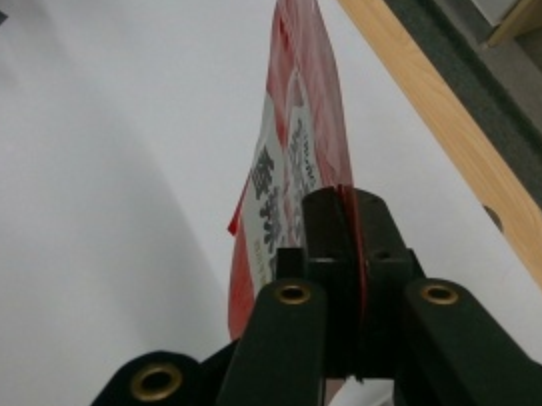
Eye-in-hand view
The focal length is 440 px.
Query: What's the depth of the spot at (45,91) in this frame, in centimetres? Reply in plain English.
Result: The estimated depth of the spot at (45,91) from the camera is 42.4 centimetres.
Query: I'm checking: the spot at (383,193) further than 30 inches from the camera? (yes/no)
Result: no
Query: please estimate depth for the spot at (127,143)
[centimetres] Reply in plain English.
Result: In this image, the depth of the spot at (127,143) is roughly 41.7 centimetres.
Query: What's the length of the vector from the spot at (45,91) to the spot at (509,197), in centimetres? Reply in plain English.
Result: Between the spot at (45,91) and the spot at (509,197), the distance is 51.2 centimetres.
